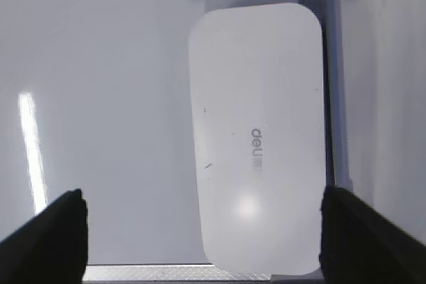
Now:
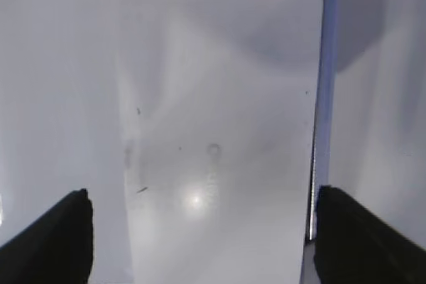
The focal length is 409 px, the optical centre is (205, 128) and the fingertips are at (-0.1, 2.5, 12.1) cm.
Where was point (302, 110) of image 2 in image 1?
[314, 101]
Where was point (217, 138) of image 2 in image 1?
[257, 124]
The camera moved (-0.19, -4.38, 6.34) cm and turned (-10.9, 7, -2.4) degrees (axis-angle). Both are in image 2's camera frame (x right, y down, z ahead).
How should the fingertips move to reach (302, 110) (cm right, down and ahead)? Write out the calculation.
In image 1: (314, 101)
Lens distortion: small
Corrected for the turn = (314, 101) rotated by (10.9, -7, 2.4) degrees = (267, 26)
Disparity in y = 26 - 110 = -84 px
Pixels from centre = 26 - 128 = -102 px
Depth = (focal length · move down - pixels from centre · move ahead) / disparity = (409 · (-4.38) - (-102) · 6.34) / (-84) = (-1791.42 - (-646.68)) / (-84) = -1144.74 / (-84) = 13.6 cm
Right of the camera = (x - centre x) · depth / focal length = (302 - 205) · 13.6 / 409 = 3.2 cm
Down from the camera = (y - centre y) · depth / focal length = (110 - 128) · 13.6 / 409 = -0.6 cm
From the fingertips = (right, down, depth) - fingertips = (3.2, -0.6, 13.6) - (-0.1, 2.5, 12.1) = (3.3, -3.1, 1.5) cm
Between the fingers? no
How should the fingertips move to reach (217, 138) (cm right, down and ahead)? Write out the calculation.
In image 1: (257, 124)
Lens distortion: small
Corrected for the turn = (257, 124) rotated by (10.9, -7, 2.4) degrees = (209, 47)
Disparity in y = 47 - 138 = -91 px
Pixels from centre = 47 - 128 = -81 px
Depth = (focal length · move down - pixels from centre · move ahead) / disparity = (409 · (-4.38) - (-81) · 6.34) / (-91) = (-1791.42 - (-513.54)) / (-91) = -1277.88 / (-91) = 14.0 cm
Right of the camera = (x - centre x) · depth / focal length = (217 - 205) · 14.0 / 409 = 0.4 cm
Down from the camera = (y - centre y) · depth / focal length = (138 - 128) · 14.0 / 409 = 0.3 cm
From the fingertips = (right, down, depth) - fingertips = (0.4, 0.3, 14.0) - (-0.1, 2.5, 12.1) = (0.5, -2.2, 1.9) cm
Between the fingers? no
